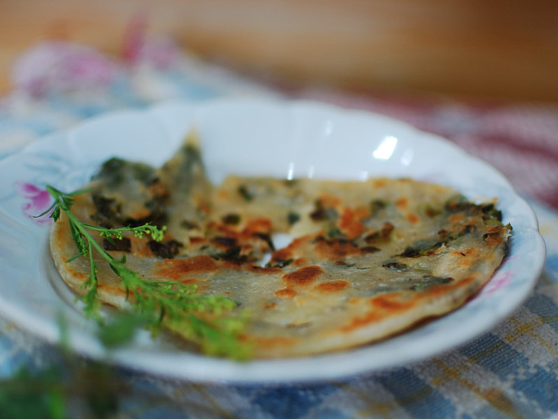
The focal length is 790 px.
Question: distance camera the green herb sprig at pixel (152, 292)
Answer: 10.3 in

Question: distance camera the surface at (175, 112)
Answer: 15.3 in

Question: distance camera the surface at (313, 288)
Answer: 11.1 in

Question: distance camera the torn piece of pancake
Answer: 11.4 in

Question: distance camera the surface at (358, 126)
Answer: 15.3 in

Question: distance camera the surface at (506, 354)
Answer: 10.9 in

